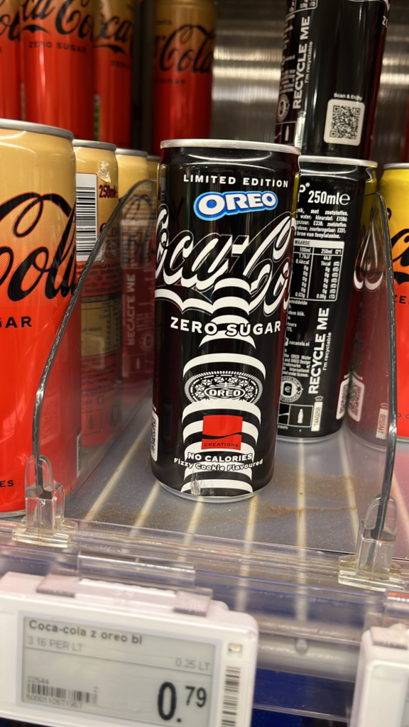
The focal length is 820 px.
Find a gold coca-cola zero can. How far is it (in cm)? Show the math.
Pixel: (99, 292)
Edge pixels: (95, 142), (102, 443)
Size in the image = sqrt((102 - 95)^2 + (443 - 142)^2) = 301 px
Actual size ≈ 13.0 cm
Distance from the camera = focal length * actual size / size in the image = 820 * 13.0 / 301 = 35.4 cm
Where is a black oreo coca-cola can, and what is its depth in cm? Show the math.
Pixel: (221, 314)
Edge pixels: (209, 497), (230, 143)
Size in the image = sqrt((230 - 209)^2 + (497 - 143)^2) = 355 px
Actual size ≈ 13.5 cm
Distance from the camera = focal length * actual size / size in the image = 820 * 13.5 / 355 = 31.2 cm
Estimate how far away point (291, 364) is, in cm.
37.6
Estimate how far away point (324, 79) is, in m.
0.356
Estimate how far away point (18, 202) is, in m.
0.288
